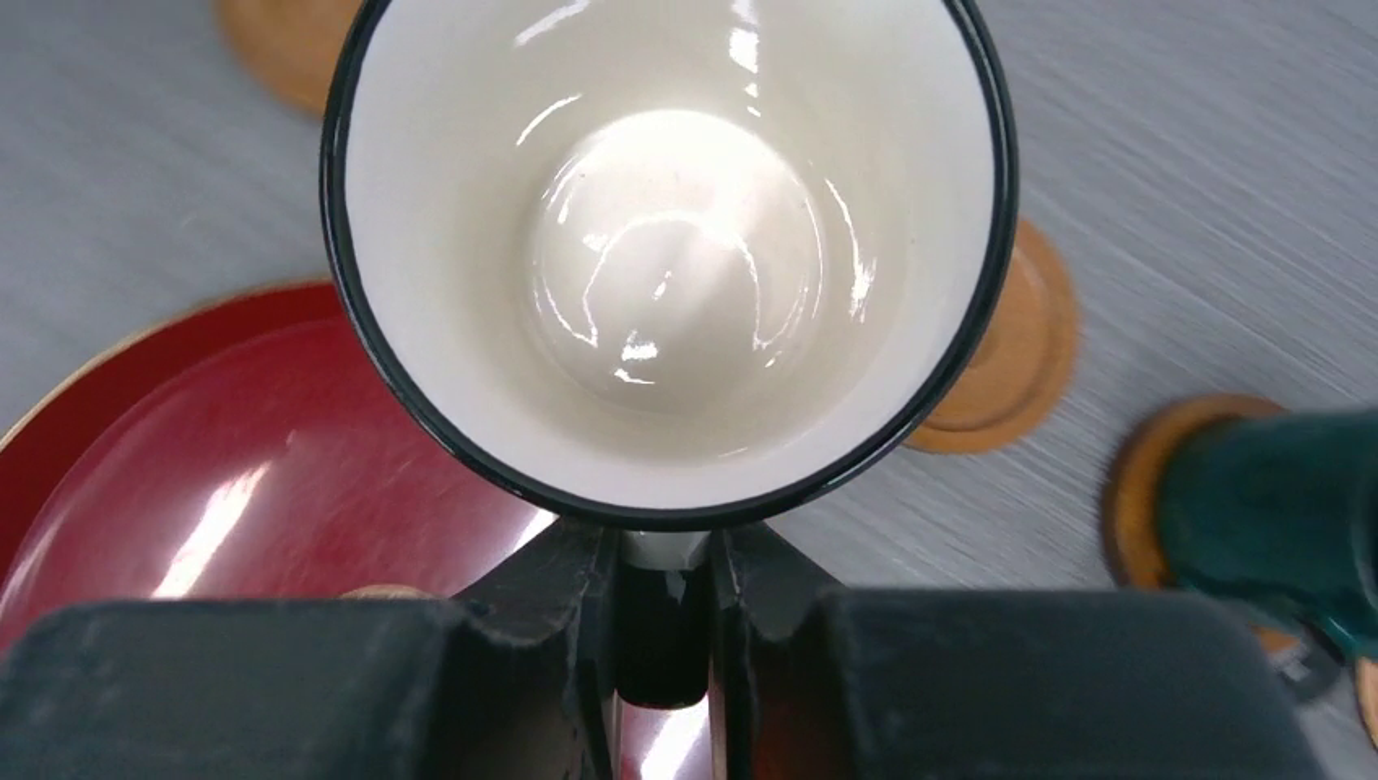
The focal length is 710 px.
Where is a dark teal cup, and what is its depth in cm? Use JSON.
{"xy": [1269, 480], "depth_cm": 23.9}
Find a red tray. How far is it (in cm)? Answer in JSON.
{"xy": [221, 470], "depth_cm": 26.3}
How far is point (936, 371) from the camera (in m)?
0.091
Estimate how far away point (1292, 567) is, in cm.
22.7
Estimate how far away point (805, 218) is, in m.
0.117
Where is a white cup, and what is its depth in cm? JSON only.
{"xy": [667, 195], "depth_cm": 11.8}
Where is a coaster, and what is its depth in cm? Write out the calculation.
Location: (1001, 398)
Edges: (966, 452), (1064, 263)
Size in the image = sqrt((1064 - 966)^2 + (452 - 263)^2) = 213 px
True size: about 9.2 cm
Distance = focal length * true size / size in the image = 710 * 9.2 / 213 = 30.7 cm
